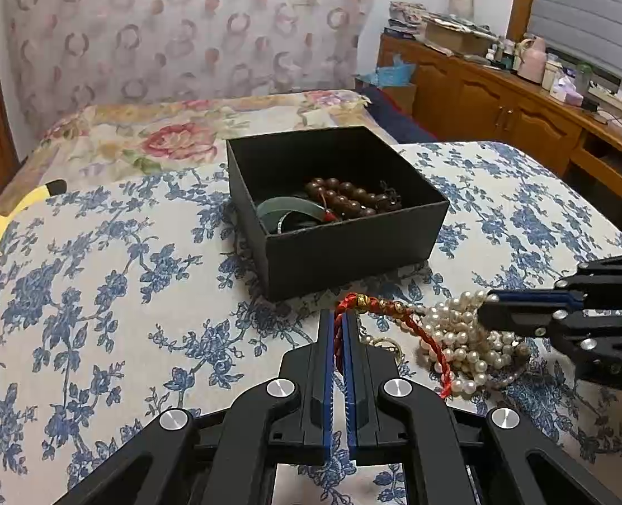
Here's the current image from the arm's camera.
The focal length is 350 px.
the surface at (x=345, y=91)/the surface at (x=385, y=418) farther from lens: surface at (x=345, y=91)
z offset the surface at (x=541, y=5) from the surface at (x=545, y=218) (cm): 91.2
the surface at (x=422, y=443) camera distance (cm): 6.1
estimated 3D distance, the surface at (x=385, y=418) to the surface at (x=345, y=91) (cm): 155.5
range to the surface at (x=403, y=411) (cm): 7.3
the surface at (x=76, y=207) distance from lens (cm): 27.8
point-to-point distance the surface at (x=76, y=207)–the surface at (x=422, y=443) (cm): 34.3
